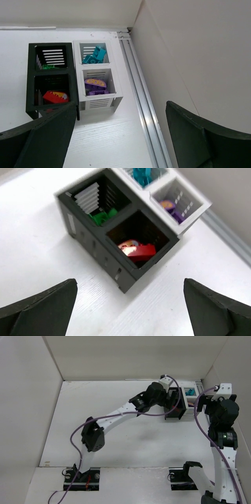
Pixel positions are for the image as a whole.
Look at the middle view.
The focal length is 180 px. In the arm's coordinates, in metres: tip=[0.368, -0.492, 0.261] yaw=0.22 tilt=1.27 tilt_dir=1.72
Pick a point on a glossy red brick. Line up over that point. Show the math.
Glossy red brick: at (137, 250)
Where the gripper would land: (109, 312)
Error right in the picture ≈ 0.041 m
Error up in the picture ≈ 0.107 m
Picture right, in the arm's axes = (cos(yaw), sin(yaw)) = (cos(0.22), sin(0.22)) = (0.976, 0.218)
Picture up, in the arm's axes = (-sin(yaw), cos(yaw)) = (-0.218, 0.976)
Move = error right × picture right + error up × picture up = 0.041 × (0.976, 0.218) + 0.107 × (-0.218, 0.976) = (0.017, 0.113) m
Goal = tip + move = (0.368, -0.492) + (0.017, 0.113) = (0.385, -0.379) m
Distance to move = √(0.017² + 0.113²) = 0.114 m
Lined up before the move (within 0.02 m)? 0.114 ≥ 0.02, so no
